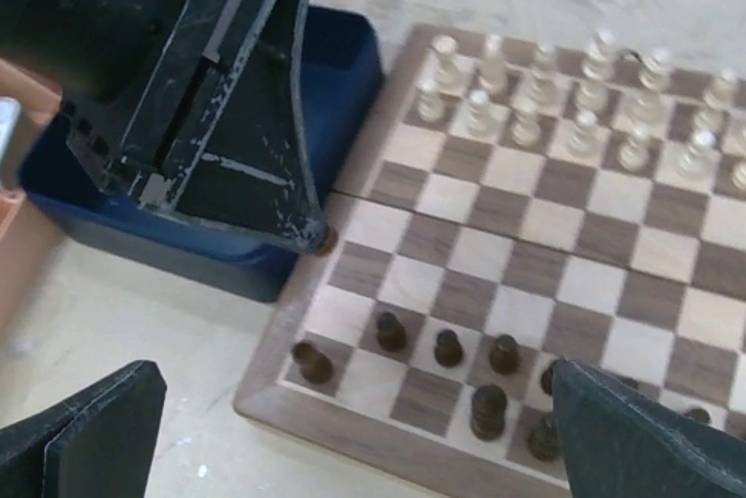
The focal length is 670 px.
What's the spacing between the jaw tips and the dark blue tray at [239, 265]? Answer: about 22.8 centimetres
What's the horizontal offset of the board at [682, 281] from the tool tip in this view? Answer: 16.8 centimetres to the right
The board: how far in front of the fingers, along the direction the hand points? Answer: about 14.4 centimetres
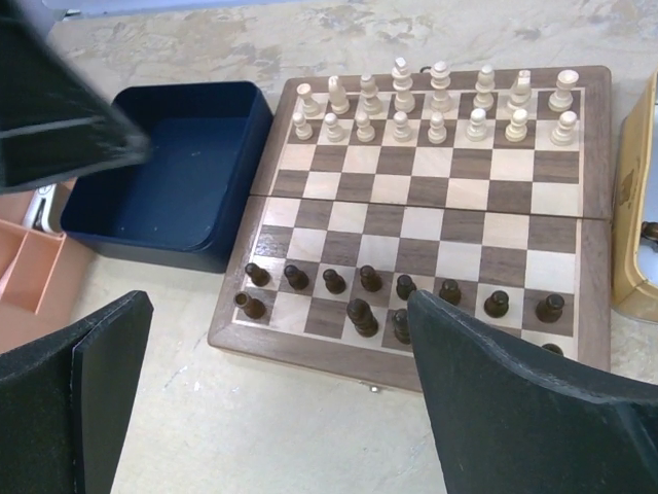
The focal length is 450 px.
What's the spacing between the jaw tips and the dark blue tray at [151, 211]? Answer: about 37.3 centimetres
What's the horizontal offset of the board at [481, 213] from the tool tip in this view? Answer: 15.6 centimetres to the right
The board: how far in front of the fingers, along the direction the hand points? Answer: about 15.9 centimetres
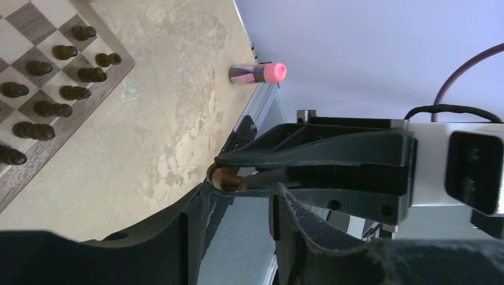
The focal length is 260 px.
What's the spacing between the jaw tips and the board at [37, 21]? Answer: about 28.7 centimetres
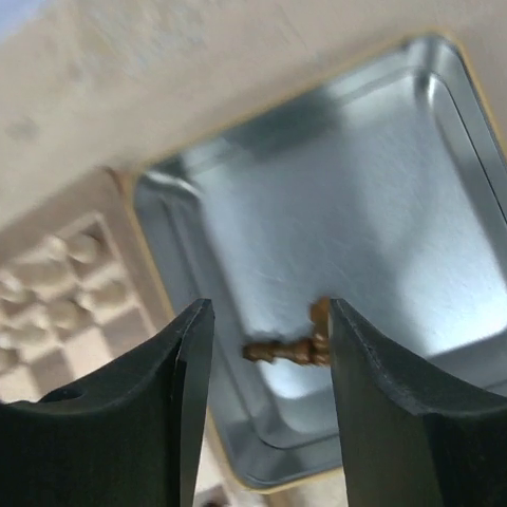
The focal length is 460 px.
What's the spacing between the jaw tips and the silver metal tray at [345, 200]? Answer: about 13.7 centimetres
